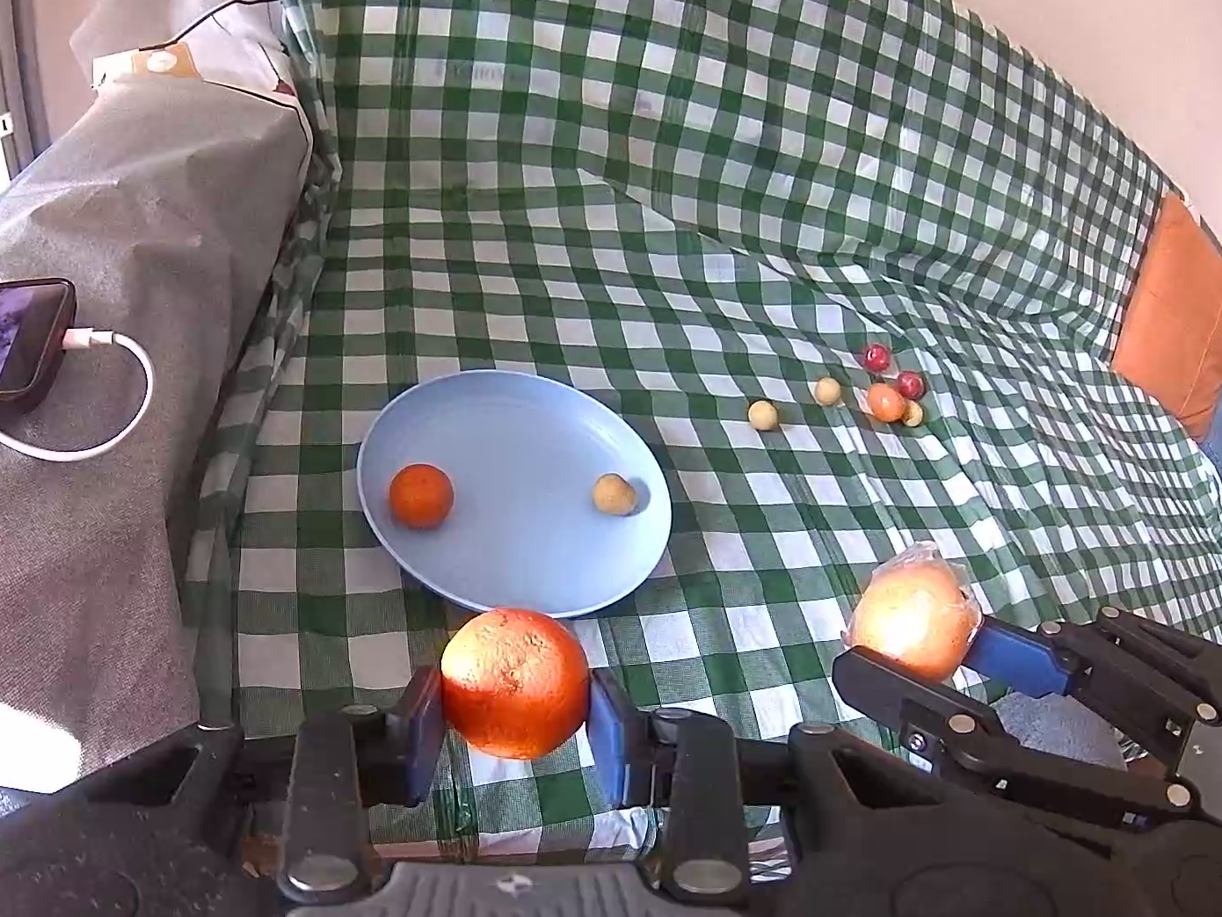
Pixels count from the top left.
Query: Using clock directions with 12 straight ahead, is the small mandarin at 421,493 nearer 3 o'clock or 9 o'clock for someone in front of the camera facing it?
Result: 3 o'clock
Query: If a laser pointer held at the small mandarin at 421,493 put its dot on the pale little fruit at 614,493, in which direction across the image was it shining, right or left?
Result: Right
